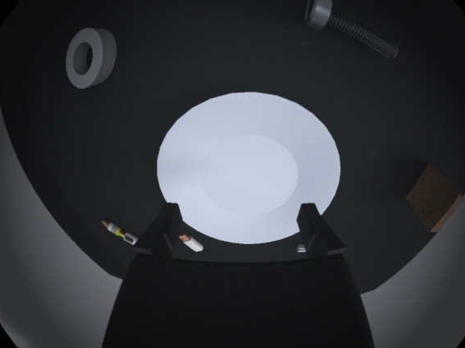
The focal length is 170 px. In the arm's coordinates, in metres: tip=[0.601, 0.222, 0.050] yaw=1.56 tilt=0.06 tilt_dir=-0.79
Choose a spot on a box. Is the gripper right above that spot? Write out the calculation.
Box: pixel (425, 197)
Going straight down, the gripper lands at: (242, 171)
Gap right in the picture ≈ 0.258 m
Gap up in the picture ≈ -0.014 m
Picture right, in the arm's axes = (cos(yaw), sin(yaw)) = (cos(1.56), sin(1.56)) = (0.011, 1.000)
Picture up, in the arm's axes = (-sin(yaw), cos(yaw)) = (-1.000, 0.011)
Move = gap right × picture right + gap up × picture up = 0.258 × (0.011, 1.000) + (-0.014) × (-1.000, 0.011) = (0.017, 0.258) m
Goal = tip + move = (0.601, 0.222) + (0.017, 0.258) = (0.618, 0.480) m
Distance to move = √(0.017² + 0.258²) = 0.259 m
Lined up (within 0.02 m)? 0.259 ≥ 0.02, so no
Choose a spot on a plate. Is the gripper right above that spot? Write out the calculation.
Plate: pixel (247, 167)
Going straight down, the gripper lands at: (242, 171)
Gap right in the picture ≈ 0.005 m
Gap up in the picture ≈ 0.005 m
Picture right, in the arm's axes = (cos(yaw), sin(yaw)) = (cos(1.56), sin(1.56)) = (0.011, 1.000)
Picture up, in the arm's axes = (-sin(yaw), cos(yaw)) = (-1.000, 0.011)
Move = gap right × picture right + gap up × picture up = 0.005 × (0.011, 1.000) + 0.005 × (-1.000, 0.011) = (-0.005, 0.005) m
Goal = tip + move = (0.601, 0.222) + (-0.005, 0.005) = (0.596, 0.227) m
Distance to move = √((-0.005)² + 0.005²) = 0.007 m
Lined up (within 0.02 m)? 0.007 < 0.02, so yes
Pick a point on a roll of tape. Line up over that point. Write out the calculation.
Roll of tape: pixel (100, 60)
Going straight down, the gripper lands at: (242, 171)
Gap right in the picture ≈ -0.115 m
Gap up in the picture ≈ 0.119 m
Picture right, in the arm's axes = (cos(yaw), sin(yaw)) = (cos(1.56), sin(1.56)) = (0.011, 1.000)
Picture up, in the arm's axes = (-sin(yaw), cos(yaw)) = (-1.000, 0.011)
Move = gap right × picture right + gap up × picture up = -0.115 × (0.011, 1.000) + 0.119 × (-1.000, 0.011) = (-0.120, -0.114) m
Goal = tip + move = (0.601, 0.222) + (-0.120, -0.114) = (0.481, 0.108) m
Distance to move = √((-0.120)² + (-0.114)²) = 0.166 m
Already lined up (within 0.02 m)? 0.166 ≥ 0.02, so no
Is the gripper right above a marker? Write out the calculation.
Marker: pixel (120, 232)
Going straight down, the gripper lands at: (242, 171)
Gap right in the picture ≈ -0.209 m
Gap up in the picture ≈ -0.127 m
Picture right, in the arm's axes = (cos(yaw), sin(yaw)) = (cos(1.56), sin(1.56)) = (0.011, 1.000)
Picture up, in the arm's axes = (-sin(yaw), cos(yaw)) = (-1.000, 0.011)
Move = gap right × picture right + gap up × picture up = -0.209 × (0.011, 1.000) + (-0.127) × (-1.000, 0.011) = (0.125, -0.210) m
Goal = tip + move = (0.601, 0.222) + (0.125, -0.210) = (0.726, 0.012) m
Distance to move = √(0.125² + (-0.210)²) = 0.244 m
Lined up (within 0.02 m)? 0.244 ≥ 0.02, so no
